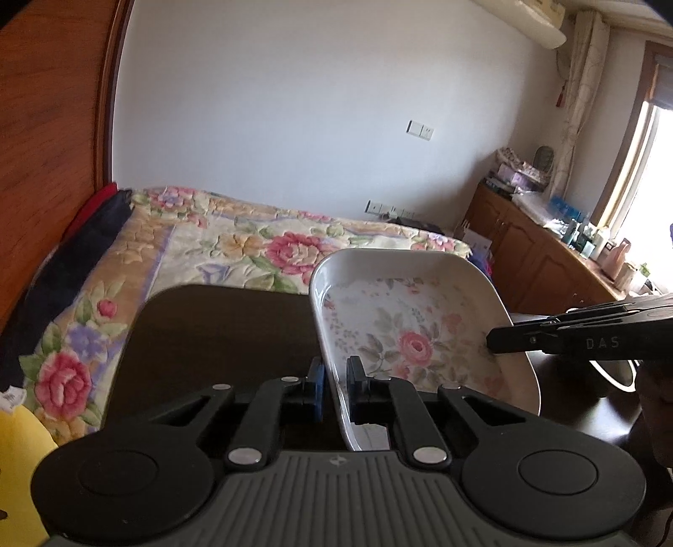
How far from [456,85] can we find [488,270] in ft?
3.99

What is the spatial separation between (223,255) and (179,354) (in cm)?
71.8

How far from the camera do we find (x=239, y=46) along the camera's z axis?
1.25 metres

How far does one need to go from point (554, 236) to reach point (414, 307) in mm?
1667

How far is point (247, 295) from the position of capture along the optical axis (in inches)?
9.29

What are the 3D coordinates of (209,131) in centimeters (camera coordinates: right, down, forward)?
(-75.4, -92.3, 153.2)

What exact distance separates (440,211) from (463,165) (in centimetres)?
36.9

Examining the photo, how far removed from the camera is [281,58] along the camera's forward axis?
1.34 meters

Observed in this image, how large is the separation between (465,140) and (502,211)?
533 mm

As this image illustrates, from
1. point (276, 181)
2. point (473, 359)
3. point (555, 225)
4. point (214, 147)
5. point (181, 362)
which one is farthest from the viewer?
point (276, 181)

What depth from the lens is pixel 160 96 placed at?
131.9cm

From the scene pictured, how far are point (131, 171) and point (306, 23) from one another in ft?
4.50

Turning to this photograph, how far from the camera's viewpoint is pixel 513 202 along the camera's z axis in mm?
1690

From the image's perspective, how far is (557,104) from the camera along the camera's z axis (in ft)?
5.19

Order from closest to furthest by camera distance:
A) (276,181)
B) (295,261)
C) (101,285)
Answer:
(101,285), (295,261), (276,181)

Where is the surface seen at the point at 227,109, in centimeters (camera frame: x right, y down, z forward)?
(-63.1, -102.9, 147.1)

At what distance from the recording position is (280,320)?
0.23 m

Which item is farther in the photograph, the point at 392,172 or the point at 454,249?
the point at 392,172

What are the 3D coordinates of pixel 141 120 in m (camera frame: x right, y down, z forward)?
(-1.170, -1.014, 1.373)

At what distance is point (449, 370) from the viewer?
0.19m

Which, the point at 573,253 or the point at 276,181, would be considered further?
the point at 276,181

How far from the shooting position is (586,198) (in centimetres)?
146.6

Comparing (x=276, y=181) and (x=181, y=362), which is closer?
(x=181, y=362)
